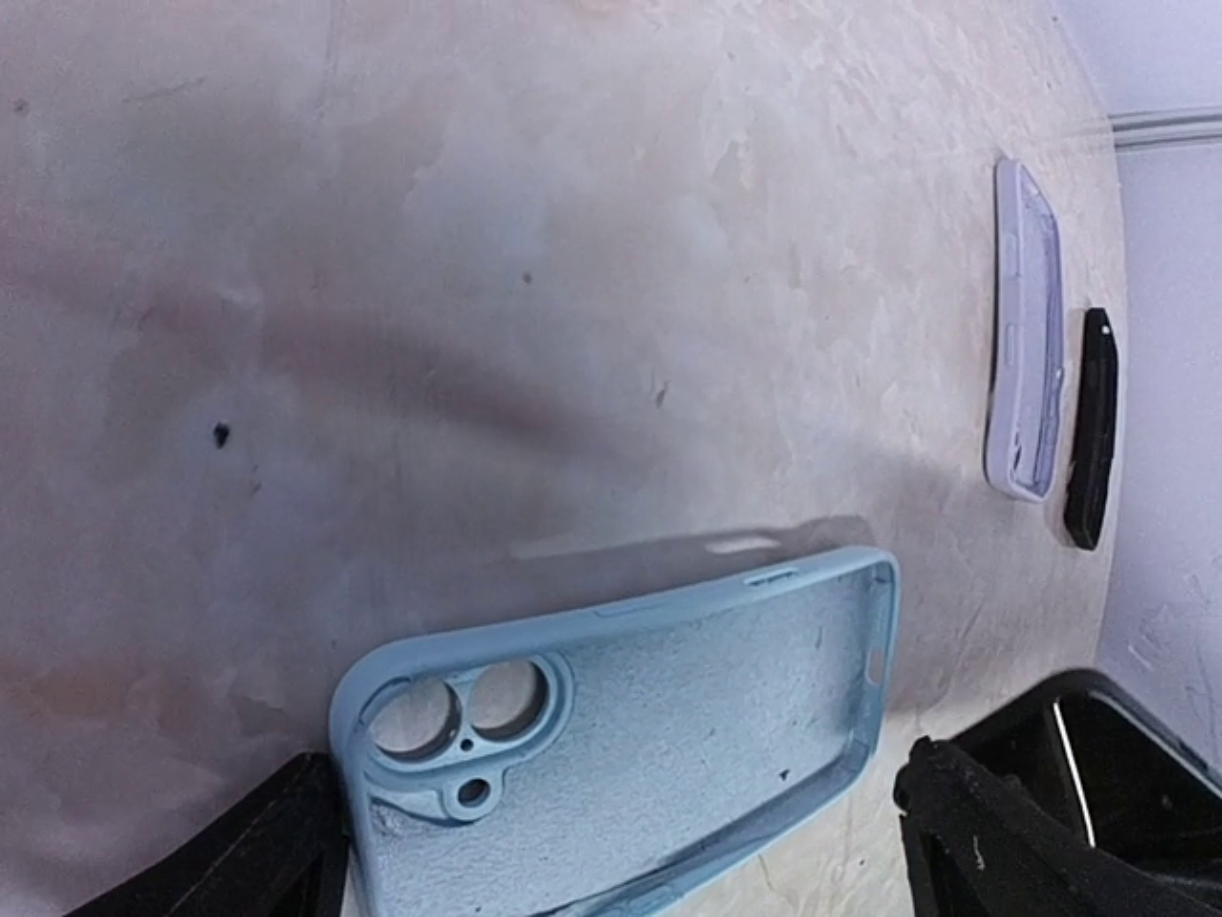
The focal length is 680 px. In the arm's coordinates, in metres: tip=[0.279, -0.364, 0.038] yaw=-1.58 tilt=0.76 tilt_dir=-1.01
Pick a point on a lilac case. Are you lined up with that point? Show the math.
Lilac case: at (1024, 325)
Spot straight below the gripper: (522, 729)
Gap right in the image ≈ 0.253 m
Gap up in the image ≈ 0.094 m
Image right, in the arm's axes = (cos(yaw), sin(yaw)) = (cos(-1.58), sin(-1.58)) = (-0.009, -1.000)
Image up, in the arm's axes = (-sin(yaw), cos(yaw)) = (1.000, -0.009)
Move = gap right × image right + gap up × image up = 0.253 × (-0.009, -1.000) + 0.094 × (1.000, -0.009) = (0.092, -0.254) m
Goal = tip + move = (0.279, -0.364) + (0.092, -0.254) = (0.371, -0.618) m
Distance to move = √(0.092² + (-0.254)²) = 0.270 m
Lined up (within 0.02 m)? 0.270 ≥ 0.02, so no
